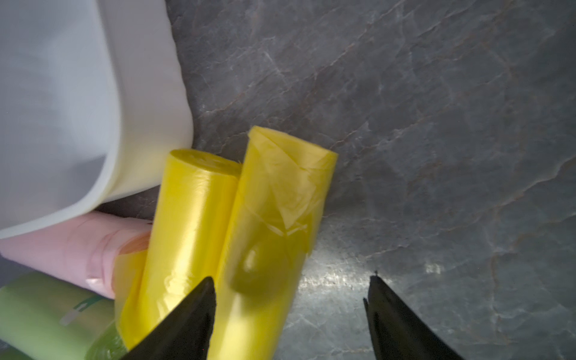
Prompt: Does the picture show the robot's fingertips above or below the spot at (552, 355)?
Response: above

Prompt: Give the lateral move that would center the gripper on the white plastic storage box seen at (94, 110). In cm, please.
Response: left 17.0 centimetres

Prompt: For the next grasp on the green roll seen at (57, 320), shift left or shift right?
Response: left

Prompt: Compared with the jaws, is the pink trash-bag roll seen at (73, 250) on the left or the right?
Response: left

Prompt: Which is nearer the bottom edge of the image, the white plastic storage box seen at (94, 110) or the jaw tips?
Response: the jaw tips

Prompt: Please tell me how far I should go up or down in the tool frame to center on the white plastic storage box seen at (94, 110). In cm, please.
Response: up 5.7 centimetres

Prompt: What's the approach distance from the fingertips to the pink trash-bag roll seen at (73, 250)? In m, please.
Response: 0.034 metres

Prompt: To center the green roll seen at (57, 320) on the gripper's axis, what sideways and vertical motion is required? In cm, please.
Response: left 18.6 centimetres, then down 8.1 centimetres

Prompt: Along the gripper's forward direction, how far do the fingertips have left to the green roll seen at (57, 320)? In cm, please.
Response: 3.2 centimetres

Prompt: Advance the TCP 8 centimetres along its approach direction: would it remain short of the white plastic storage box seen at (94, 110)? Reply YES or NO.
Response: YES

